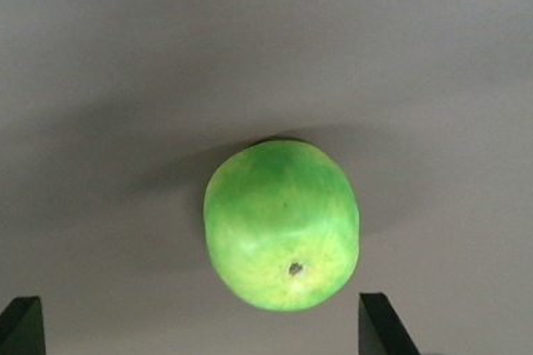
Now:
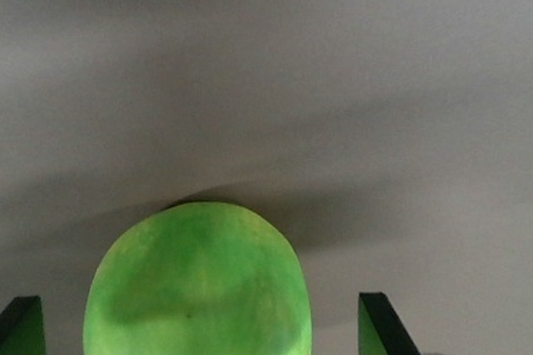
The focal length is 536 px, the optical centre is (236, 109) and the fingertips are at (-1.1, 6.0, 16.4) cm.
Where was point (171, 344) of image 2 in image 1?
[275, 222]
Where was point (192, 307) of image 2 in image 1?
[287, 199]
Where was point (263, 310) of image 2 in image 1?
[331, 202]
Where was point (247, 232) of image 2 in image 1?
[314, 158]
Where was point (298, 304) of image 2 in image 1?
[352, 204]
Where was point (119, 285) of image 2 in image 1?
[233, 190]
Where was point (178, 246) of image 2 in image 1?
[272, 165]
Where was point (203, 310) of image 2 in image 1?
[294, 201]
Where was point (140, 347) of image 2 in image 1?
[253, 225]
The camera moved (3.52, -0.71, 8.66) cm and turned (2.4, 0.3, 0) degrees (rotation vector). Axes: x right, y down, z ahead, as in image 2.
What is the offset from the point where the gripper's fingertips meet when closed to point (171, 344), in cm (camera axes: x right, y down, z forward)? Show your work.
Same point in image 1: (275, 222)
Lens distortion: small
With the camera's turn undone = (275, 222) rotated by (-2.4, -0.3, 0) degrees = (273, 246)
Disparity in x = 273 - 171 = 102 px
Pixels from centre = 273 - 236 = 37 px
Depth = (focal length * move right - pixels from centre * move ahead) / disparity = (536 * 3.52 - 37 * 8.66) / 102 = (1886.72 - 320.42) / 102 = 1566.3 / 102 = 15.4 cm
Right of the camera = (x - centre x) * depth / focal length = (171 - 236) * 15.4 / 536 = -1.9 cm
Down from the camera = (y - centre y) * depth / focal length = (344 - 109) * 15.4 / 536 = 6.8 cm
Offset = (right, down, depth) - fingertips = (-1.9, 6.8, 15.4) - (-1.1, 6.0, 16.4) = (-0.8, 0.8, -1.0) cm
Between the fingers? yes
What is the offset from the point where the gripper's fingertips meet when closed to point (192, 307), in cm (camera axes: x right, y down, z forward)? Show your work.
Same point in image 1: (287, 199)
Lens distortion: small
With the camera's turn undone = (287, 199) rotated by (-2.4, -0.3, 0) degrees = (285, 222)
Disparity in x = 285 - 192 = 93 px
Pixels from centre = 285 - 236 = 49 px
Depth = (focal length * move right - pixels from centre * move ahead) / disparity = (536 * 3.52 - 49 * 8.66) / 93 = (1886.72 - 424.34) / 93 = 1462.38 / 93 = 15.7 cm
Right of the camera = (x - centre x) * depth / focal length = (192 - 236) * 15.7 / 536 = -1.3 cm
Down from the camera = (y - centre y) * depth / focal length = (307 - 109) * 15.7 / 536 = 5.8 cm
Offset = (right, down, depth) - fingertips = (-1.3, 5.8, 15.7) - (-1.1, 6.0, 16.4) = (-0.2, -0.2, -0.7) cm
Between the fingers? yes
